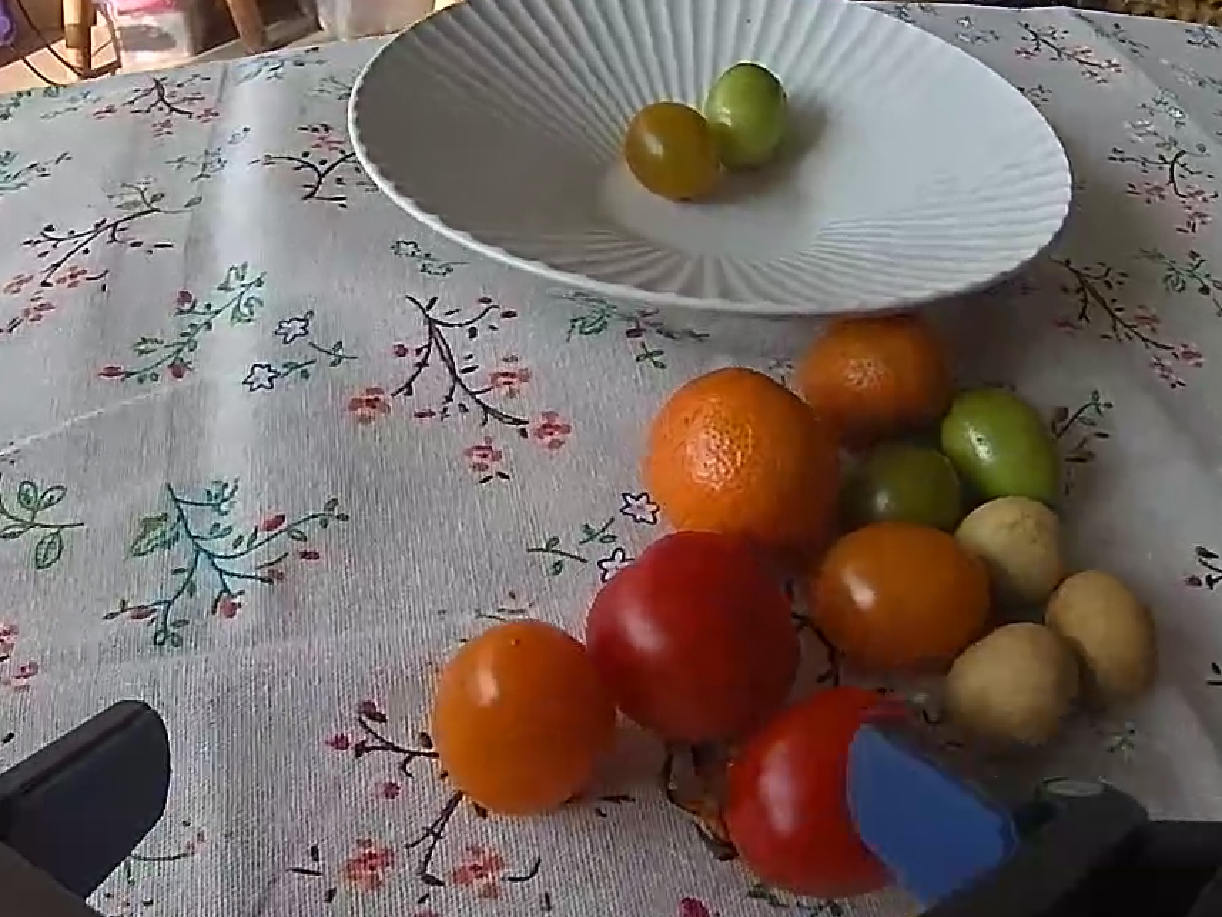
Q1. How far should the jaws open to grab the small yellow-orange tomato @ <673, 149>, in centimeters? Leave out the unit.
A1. 2.8

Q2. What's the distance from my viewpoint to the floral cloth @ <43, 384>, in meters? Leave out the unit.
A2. 0.266

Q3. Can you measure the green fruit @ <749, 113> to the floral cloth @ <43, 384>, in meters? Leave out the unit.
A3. 0.221

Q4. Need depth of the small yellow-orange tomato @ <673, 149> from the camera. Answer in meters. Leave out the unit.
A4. 0.298

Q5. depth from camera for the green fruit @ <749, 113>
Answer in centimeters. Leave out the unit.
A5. 30.9

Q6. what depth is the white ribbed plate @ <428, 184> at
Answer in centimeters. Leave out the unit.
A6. 26.9

